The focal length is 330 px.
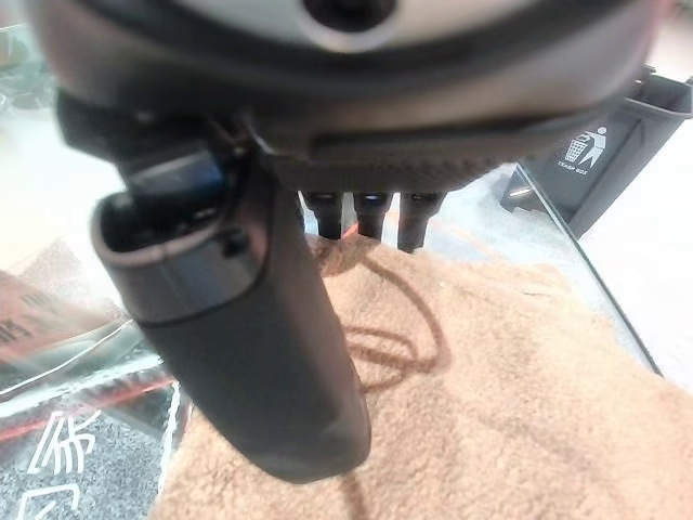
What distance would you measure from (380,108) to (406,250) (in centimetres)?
10.4

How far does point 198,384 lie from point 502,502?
0.124 metres

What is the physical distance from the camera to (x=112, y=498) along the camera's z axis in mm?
142

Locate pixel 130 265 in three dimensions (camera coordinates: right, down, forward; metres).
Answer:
(-0.033, -0.001, 0.051)

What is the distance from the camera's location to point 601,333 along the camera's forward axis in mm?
191

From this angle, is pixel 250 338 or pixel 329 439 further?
pixel 329 439

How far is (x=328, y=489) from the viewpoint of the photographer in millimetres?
129

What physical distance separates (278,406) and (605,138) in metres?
0.904

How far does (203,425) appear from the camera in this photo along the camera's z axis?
5.93 inches

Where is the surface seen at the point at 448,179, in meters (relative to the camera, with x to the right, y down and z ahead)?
(0.022, -0.020, 0.071)

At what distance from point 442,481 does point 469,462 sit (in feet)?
0.046

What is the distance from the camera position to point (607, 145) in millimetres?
713

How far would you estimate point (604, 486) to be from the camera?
134 millimetres

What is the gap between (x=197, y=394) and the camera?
73 mm

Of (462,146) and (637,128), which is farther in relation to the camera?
(637,128)

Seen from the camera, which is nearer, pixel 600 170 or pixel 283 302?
pixel 283 302

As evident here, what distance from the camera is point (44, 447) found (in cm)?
15.1
